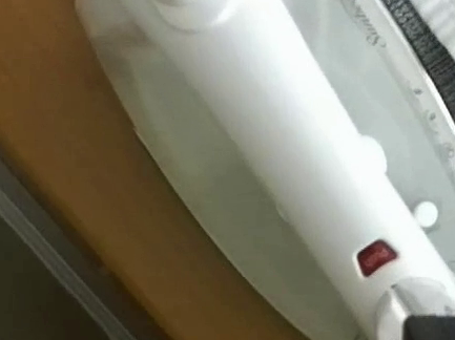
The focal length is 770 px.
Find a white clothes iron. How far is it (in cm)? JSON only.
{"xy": [295, 130], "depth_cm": 21.7}
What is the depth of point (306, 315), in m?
0.322
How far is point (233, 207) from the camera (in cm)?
30.7
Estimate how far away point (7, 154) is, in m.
0.351
